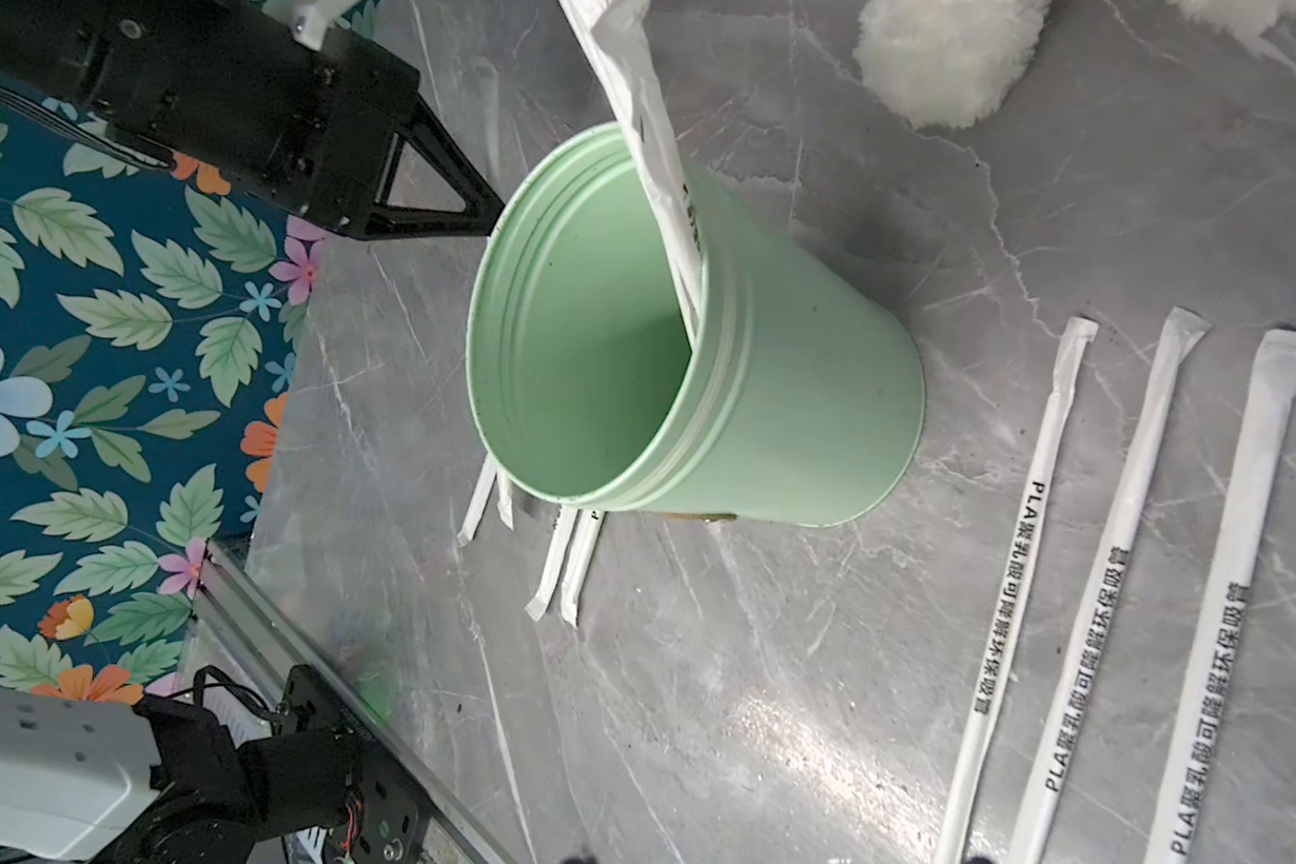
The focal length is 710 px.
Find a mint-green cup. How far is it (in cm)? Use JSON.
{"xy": [772, 420], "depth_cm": 22.3}
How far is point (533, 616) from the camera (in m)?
0.438
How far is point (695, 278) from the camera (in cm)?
18.5
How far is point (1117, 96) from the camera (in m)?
0.280
